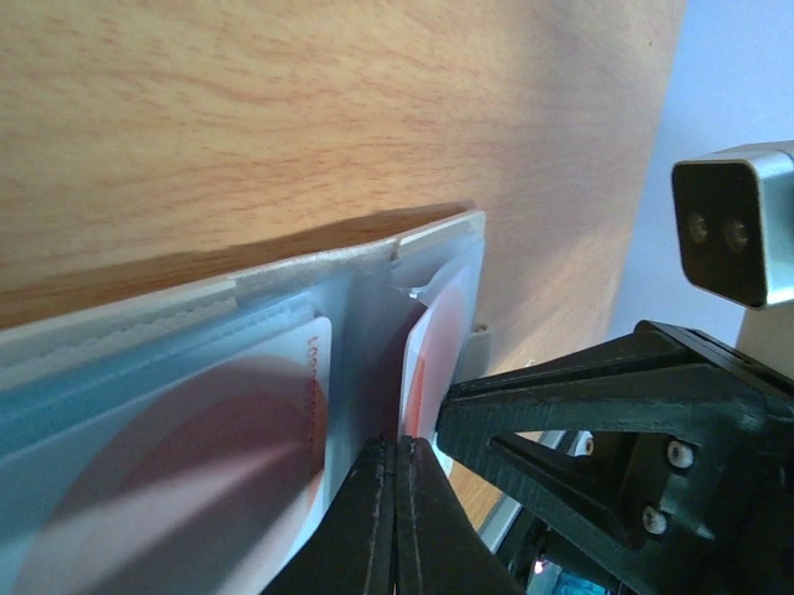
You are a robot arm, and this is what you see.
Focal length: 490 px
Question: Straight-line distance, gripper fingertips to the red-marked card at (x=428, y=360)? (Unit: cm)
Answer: 3.3 cm

